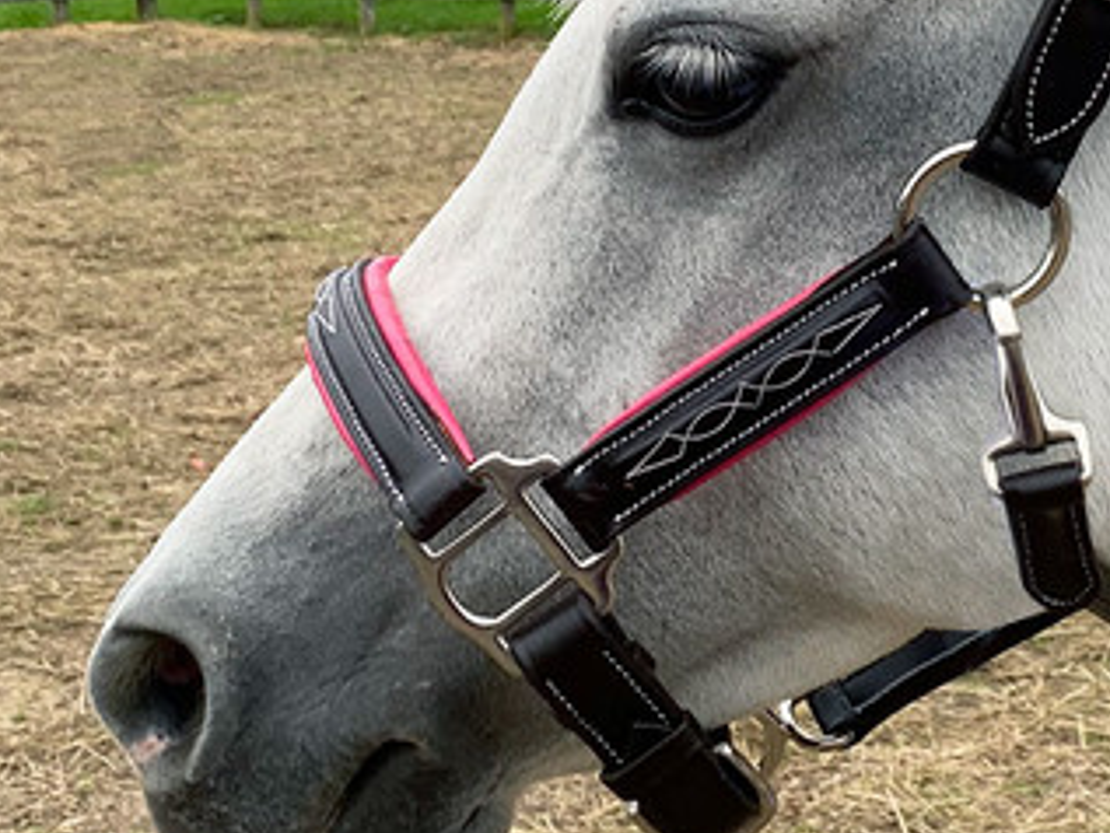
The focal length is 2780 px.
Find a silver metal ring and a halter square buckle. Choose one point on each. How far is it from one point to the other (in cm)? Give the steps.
Silver metal ring: at (1055, 225), depth ≈ 80.0 cm
Halter square buckle: at (537, 530), depth ≈ 82.8 cm
Gap across the image ≈ 17.8 cm
Depth gap = 82.8 − 80.0 = 2.8 cm
Distance = √(gap across the image² + depth gap²) = √(17.8² + 2.8²) = 18.0 cm
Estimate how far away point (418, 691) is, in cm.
86.3
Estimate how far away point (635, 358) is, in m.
0.823
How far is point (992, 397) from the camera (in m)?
0.816
